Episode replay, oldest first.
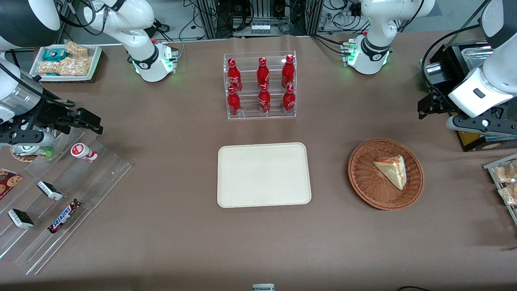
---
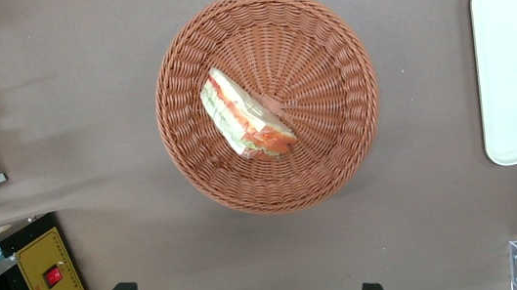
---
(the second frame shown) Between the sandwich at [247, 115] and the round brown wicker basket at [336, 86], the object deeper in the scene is the round brown wicker basket.
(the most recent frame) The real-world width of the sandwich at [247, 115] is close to 0.061 m.
